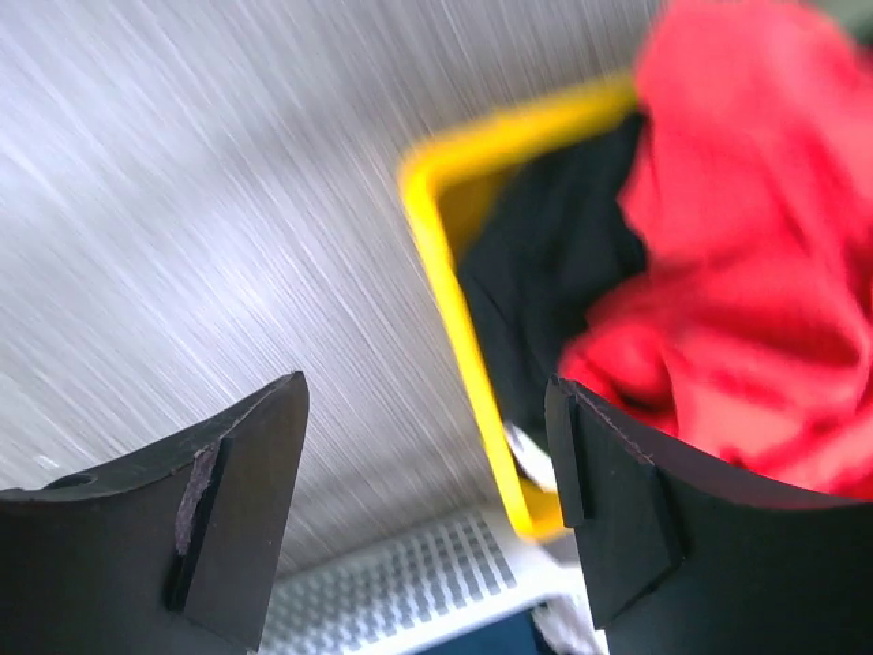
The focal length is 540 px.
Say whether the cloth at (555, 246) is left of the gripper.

Nope

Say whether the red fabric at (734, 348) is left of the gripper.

Nope

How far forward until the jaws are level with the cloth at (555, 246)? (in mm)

103 mm

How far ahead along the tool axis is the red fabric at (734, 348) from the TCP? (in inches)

1.6 in

